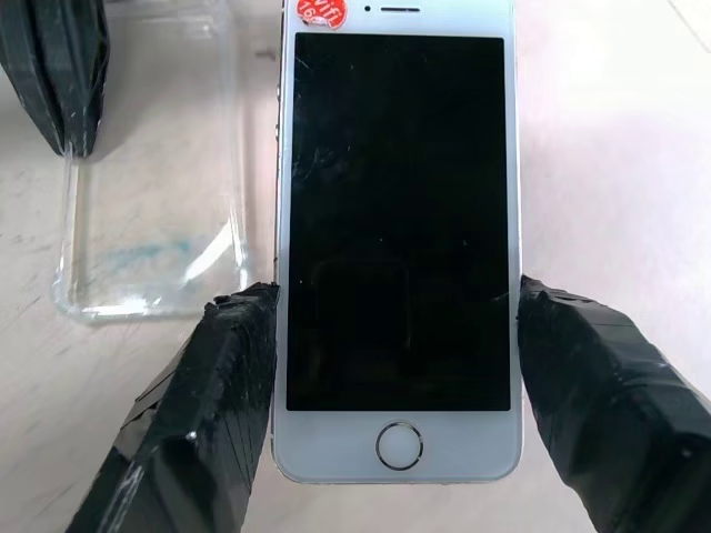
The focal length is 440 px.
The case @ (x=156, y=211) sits 15.0 centimeters from the camera.
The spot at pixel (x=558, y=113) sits 17.5 centimeters from the camera.
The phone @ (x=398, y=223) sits 9.6 centimeters from the camera.
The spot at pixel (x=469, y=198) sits 9.6 centimeters from the camera.
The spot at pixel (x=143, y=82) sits 16.1 centimeters from the camera.
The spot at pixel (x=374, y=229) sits 9.5 centimeters from the camera.
